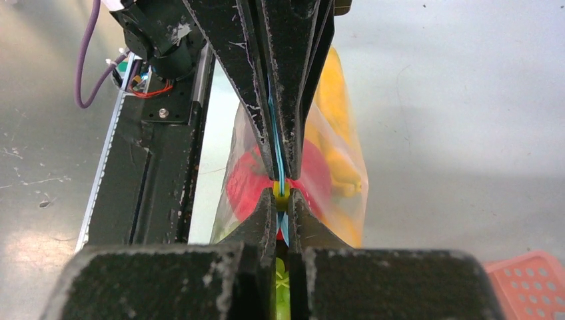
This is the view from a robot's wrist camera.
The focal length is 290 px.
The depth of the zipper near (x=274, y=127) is 12 centimetres.
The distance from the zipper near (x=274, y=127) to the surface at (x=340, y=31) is 46 centimetres.
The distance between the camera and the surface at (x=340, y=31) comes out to 51 centimetres.
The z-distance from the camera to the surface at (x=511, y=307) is 35 centimetres.
